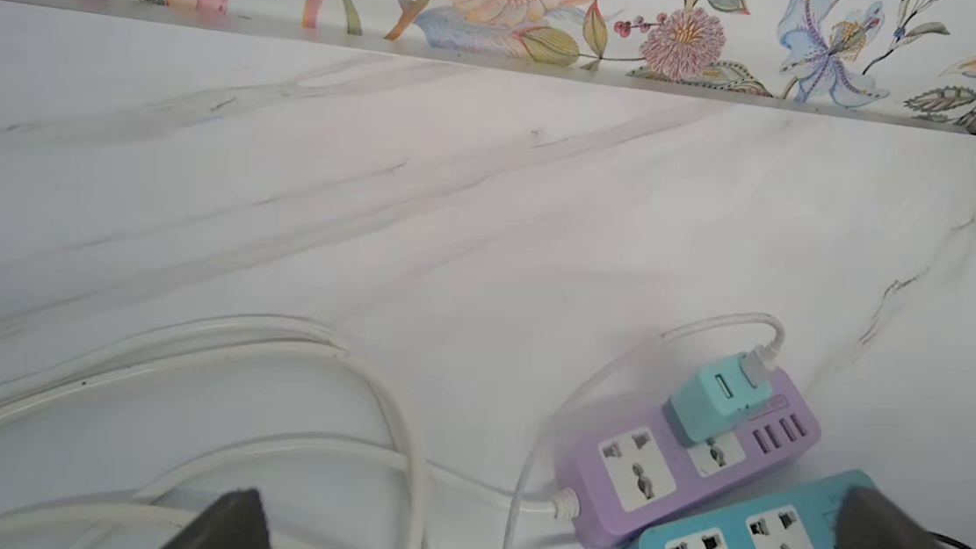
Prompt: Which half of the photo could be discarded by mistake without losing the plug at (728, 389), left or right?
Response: Left

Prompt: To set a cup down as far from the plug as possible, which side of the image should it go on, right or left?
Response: Left

